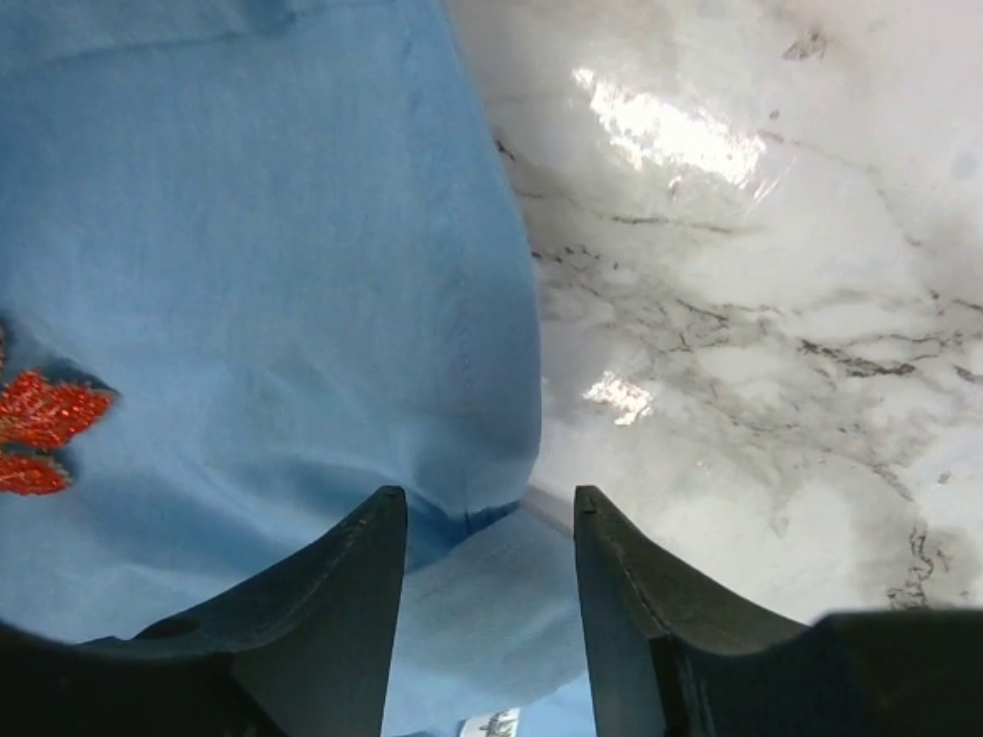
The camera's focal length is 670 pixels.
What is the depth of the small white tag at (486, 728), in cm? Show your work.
True size ≈ 1.8 cm
Endpoints: (461, 727), (515, 731)
Size in pixels = sqrt((515 - 461)^2 + (731 - 727)^2) = 54 px
Distance = focal length * true size / size in pixels = 670 * 1.8 / 54 = 22.3 cm
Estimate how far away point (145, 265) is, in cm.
13.3
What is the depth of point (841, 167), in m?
0.137
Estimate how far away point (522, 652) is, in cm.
16.9
